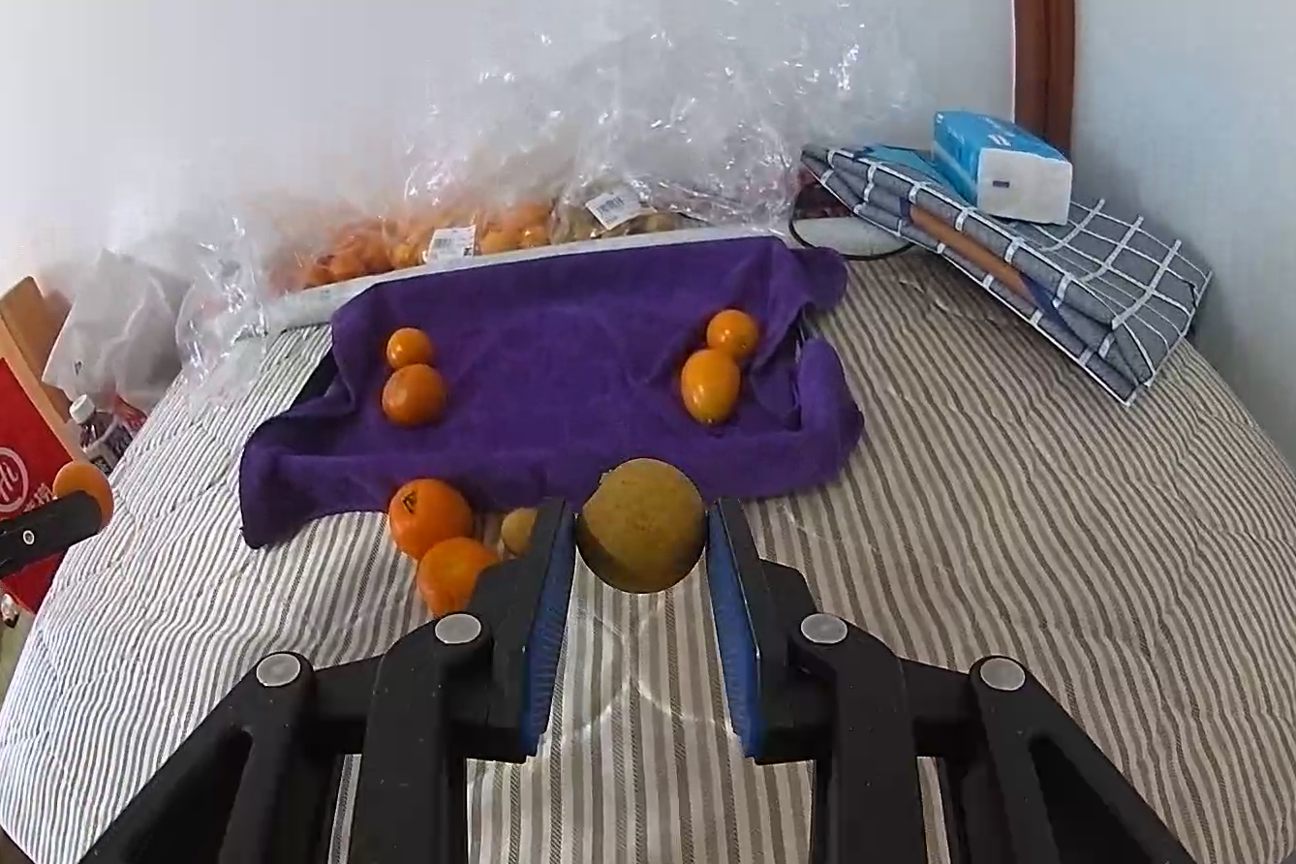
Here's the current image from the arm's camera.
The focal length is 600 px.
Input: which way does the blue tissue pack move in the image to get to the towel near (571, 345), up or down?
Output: down
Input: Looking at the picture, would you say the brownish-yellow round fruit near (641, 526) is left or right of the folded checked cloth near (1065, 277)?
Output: left
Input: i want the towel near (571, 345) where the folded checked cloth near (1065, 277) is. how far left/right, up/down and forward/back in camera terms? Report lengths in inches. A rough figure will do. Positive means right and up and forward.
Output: (+12, +2, -4)
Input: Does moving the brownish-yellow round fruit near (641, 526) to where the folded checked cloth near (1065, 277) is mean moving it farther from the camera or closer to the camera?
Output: farther
